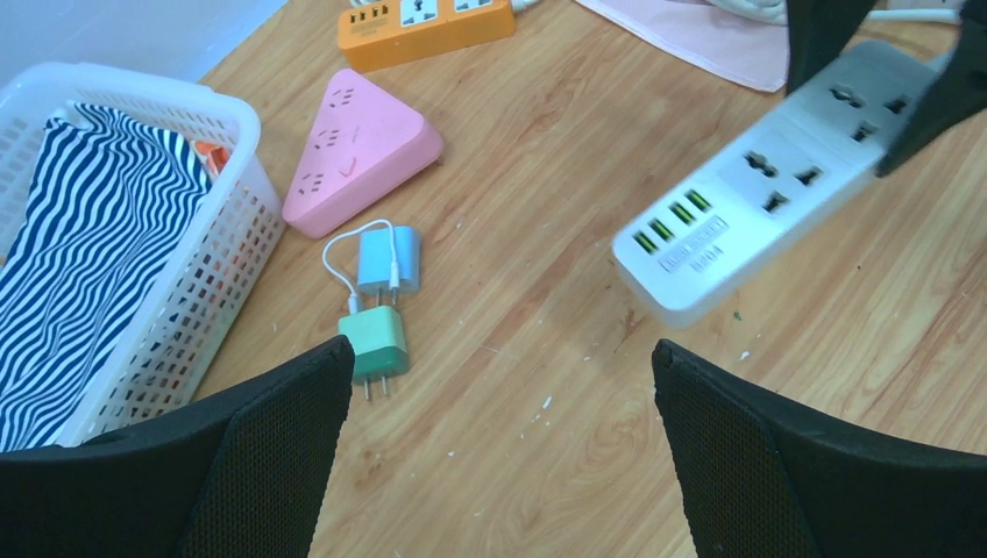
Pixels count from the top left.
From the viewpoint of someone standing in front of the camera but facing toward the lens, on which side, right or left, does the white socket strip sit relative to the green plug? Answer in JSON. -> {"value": "left"}
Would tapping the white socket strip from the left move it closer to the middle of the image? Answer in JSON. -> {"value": "no"}
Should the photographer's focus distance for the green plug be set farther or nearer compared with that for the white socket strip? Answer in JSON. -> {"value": "farther"}
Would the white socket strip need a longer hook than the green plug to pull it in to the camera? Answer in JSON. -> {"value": "no"}
